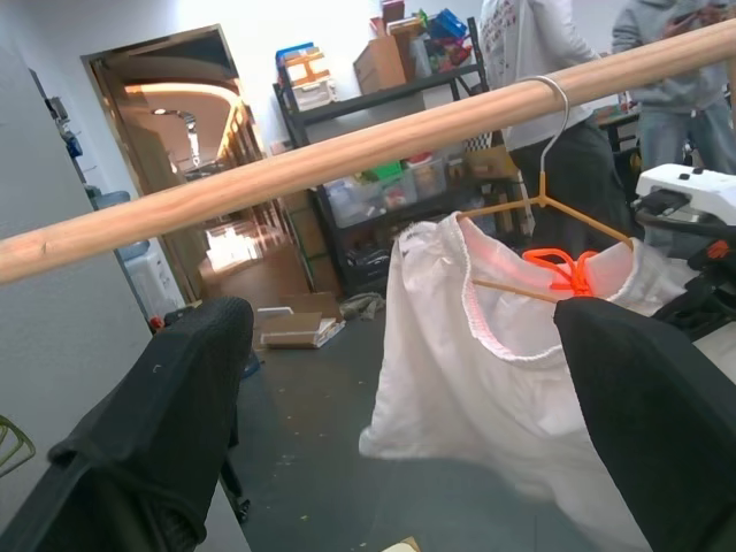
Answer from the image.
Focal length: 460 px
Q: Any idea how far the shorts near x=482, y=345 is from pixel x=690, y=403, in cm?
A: 33.5 centimeters
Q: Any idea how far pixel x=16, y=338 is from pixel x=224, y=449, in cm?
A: 65.9 centimeters
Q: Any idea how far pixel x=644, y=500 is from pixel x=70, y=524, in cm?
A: 8.6 centimeters
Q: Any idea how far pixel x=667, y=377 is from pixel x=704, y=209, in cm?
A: 27.6 centimeters
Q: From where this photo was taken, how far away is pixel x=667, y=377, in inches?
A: 2.7 inches
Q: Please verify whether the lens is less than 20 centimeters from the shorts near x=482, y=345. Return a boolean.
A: false
